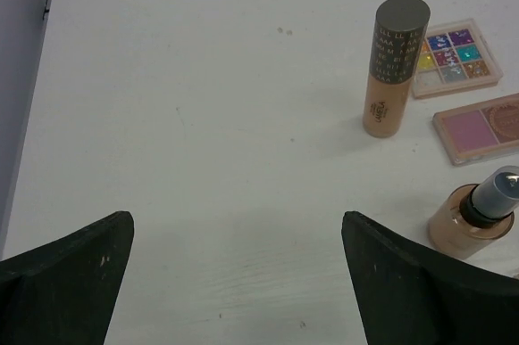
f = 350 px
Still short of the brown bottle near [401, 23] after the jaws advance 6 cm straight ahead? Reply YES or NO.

YES

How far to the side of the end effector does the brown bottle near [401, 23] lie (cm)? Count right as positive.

+9.4

